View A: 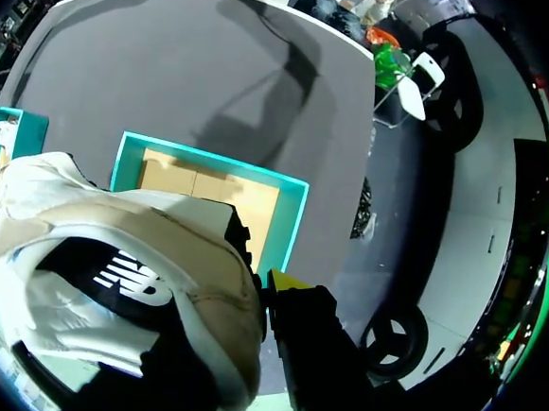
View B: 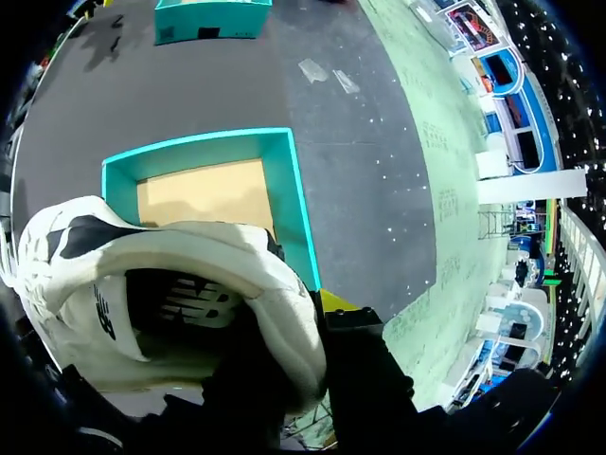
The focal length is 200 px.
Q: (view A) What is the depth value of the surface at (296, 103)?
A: about 512 millimeters
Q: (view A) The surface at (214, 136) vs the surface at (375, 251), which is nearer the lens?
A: the surface at (214, 136)
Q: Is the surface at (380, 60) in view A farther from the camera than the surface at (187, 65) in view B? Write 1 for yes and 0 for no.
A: 1
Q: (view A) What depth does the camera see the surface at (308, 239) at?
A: about 575 millimeters
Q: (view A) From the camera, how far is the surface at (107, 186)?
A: about 374 millimeters
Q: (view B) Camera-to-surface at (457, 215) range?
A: about 2410 millimeters
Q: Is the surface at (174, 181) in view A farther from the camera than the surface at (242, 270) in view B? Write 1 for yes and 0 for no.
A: 1
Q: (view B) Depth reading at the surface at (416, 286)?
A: about 1735 millimeters
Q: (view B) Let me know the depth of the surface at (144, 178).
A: about 295 millimeters
